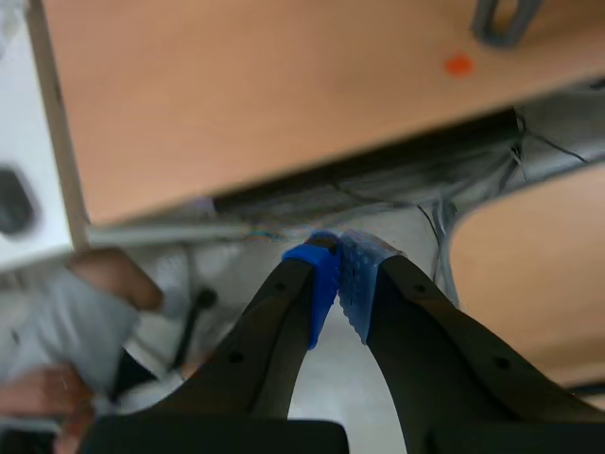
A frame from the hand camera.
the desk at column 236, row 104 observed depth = 0.423 metres
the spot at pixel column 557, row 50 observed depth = 0.334 metres
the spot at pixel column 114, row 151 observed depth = 0.474 metres
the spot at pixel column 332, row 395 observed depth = 1.163 metres
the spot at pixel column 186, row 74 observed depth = 0.437 metres
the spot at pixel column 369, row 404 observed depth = 1.129 metres
